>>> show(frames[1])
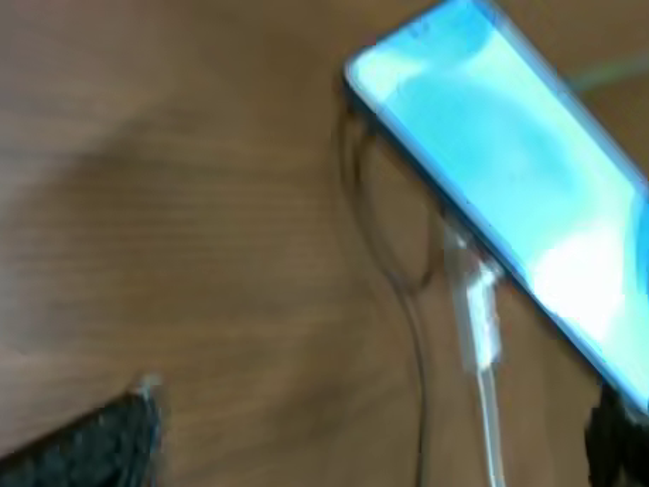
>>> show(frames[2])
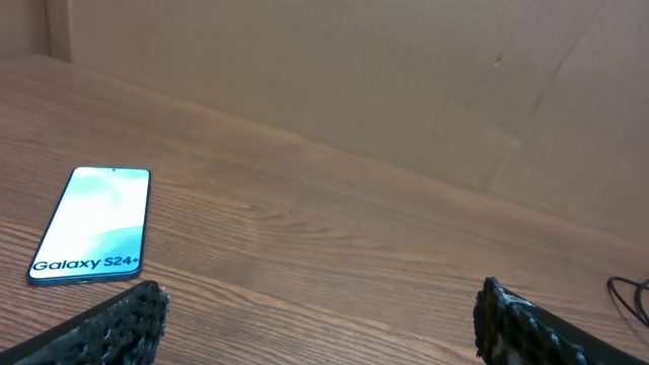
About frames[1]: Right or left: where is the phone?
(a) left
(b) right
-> b
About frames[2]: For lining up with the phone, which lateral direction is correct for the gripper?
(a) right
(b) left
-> b
